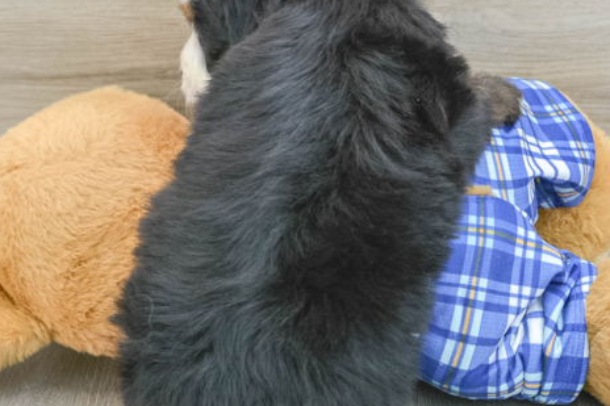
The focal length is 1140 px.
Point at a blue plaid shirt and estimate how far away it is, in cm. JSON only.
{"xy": [516, 266], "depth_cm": 64.4}
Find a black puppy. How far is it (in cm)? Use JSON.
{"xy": [291, 226], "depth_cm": 54.3}
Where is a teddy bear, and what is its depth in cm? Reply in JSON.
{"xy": [469, 343], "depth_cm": 64.3}
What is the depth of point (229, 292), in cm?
54.4
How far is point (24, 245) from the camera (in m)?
0.68
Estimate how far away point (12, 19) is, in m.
0.79
